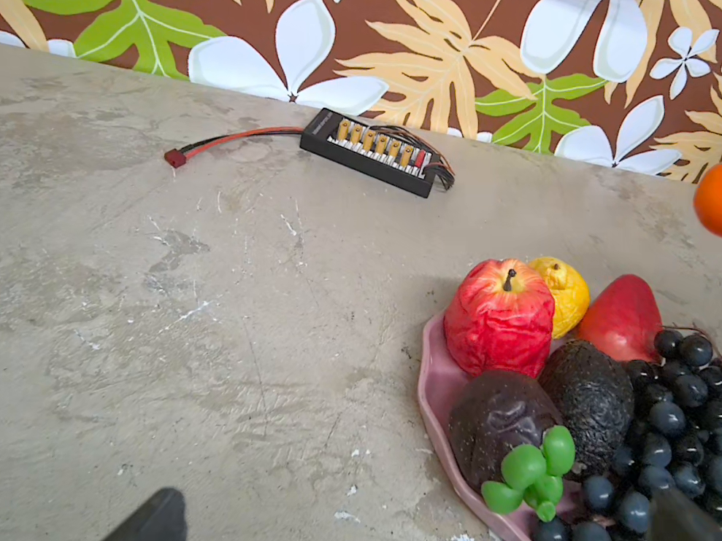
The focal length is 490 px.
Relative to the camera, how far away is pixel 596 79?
2.084 ft

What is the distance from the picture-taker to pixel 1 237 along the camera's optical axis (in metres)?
0.331

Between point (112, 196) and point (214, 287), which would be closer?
point (214, 287)

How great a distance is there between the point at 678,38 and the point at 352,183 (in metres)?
0.511

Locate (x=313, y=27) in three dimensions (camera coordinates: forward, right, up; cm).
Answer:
(55.4, -5.1, 26.0)

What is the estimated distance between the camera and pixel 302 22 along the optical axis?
549 millimetres

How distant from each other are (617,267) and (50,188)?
508 mm

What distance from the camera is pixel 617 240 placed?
537 mm

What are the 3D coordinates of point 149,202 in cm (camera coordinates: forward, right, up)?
(38.7, -15.6, 4.9)

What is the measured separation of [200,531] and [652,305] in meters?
0.310

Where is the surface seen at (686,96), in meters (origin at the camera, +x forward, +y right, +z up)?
(0.671, 0.488, 0.244)

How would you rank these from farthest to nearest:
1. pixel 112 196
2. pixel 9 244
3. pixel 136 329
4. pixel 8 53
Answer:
pixel 8 53 → pixel 112 196 → pixel 9 244 → pixel 136 329

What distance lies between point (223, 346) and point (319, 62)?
1.262ft

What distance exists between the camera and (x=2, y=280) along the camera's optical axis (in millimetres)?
310

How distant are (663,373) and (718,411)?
0.110 ft

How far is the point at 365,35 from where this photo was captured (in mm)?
565

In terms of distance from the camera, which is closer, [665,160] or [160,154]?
[160,154]

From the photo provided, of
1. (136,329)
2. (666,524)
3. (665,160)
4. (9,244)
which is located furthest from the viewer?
(665,160)

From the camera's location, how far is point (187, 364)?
0.978 feet

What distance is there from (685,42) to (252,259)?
64.6 cm

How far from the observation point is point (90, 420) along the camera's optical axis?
0.868 feet

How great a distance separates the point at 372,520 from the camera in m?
0.260
